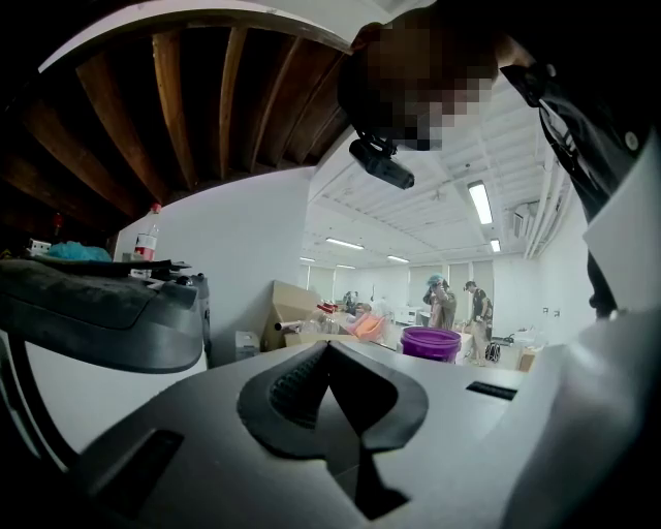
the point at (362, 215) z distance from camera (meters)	2.93
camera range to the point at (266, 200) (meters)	1.41
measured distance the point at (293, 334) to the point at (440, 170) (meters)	2.00
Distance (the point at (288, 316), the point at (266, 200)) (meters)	1.11
